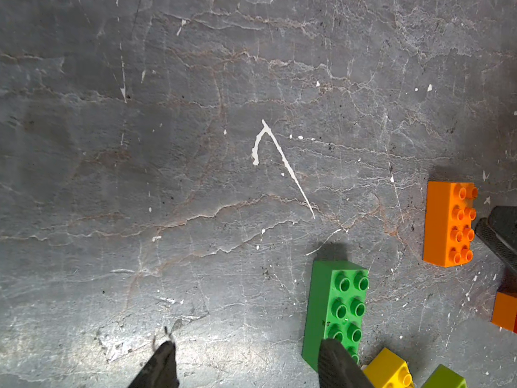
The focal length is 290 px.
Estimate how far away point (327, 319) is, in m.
0.179
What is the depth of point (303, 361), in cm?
19.8
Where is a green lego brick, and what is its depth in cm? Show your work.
Pixel: (340, 283)
Edge pixels: (307, 312), (361, 319)
Size in the image = sqrt((361 - 307)^2 + (319 - 312)^2) = 54 px
True size: about 3.5 cm
Depth = focal length * true size / size in the image = 290 * 3.5 / 54 = 18.8 cm
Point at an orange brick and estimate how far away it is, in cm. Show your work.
Pixel: (451, 212)
Edge pixels: (446, 267), (453, 183)
Size in the image = sqrt((453 - 446)^2 + (267 - 183)^2) = 84 px
True size: about 6.3 cm
Depth = focal length * true size / size in the image = 290 * 6.3 / 84 = 21.8 cm
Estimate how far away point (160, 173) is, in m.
0.146
